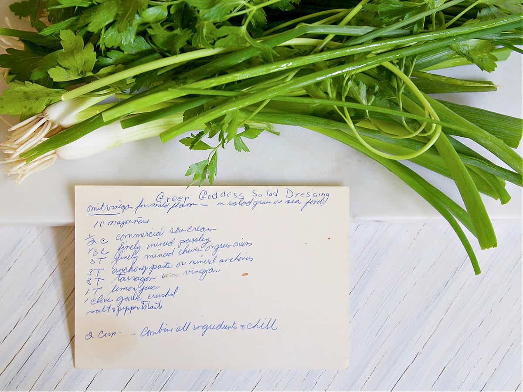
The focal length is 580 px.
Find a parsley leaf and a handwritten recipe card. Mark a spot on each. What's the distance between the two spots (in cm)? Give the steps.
Parsley leaf: at (73, 58), depth ~ 23.7 cm
Handwritten recipe card: at (211, 278), depth ~ 29.3 cm
Gap across the image ~ 11.1 cm
Depth gap = 29.3 - 23.7 = 5.6 cm
Distance = sqrt(gap across the image**2 + depth gap**2) = sqrt(11.1**2 + 5.6**2) = 12.4 cm
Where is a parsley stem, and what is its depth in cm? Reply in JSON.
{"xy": [144, 69], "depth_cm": 23.4}
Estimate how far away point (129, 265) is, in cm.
29.0
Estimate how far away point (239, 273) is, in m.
0.293
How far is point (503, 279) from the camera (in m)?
0.312
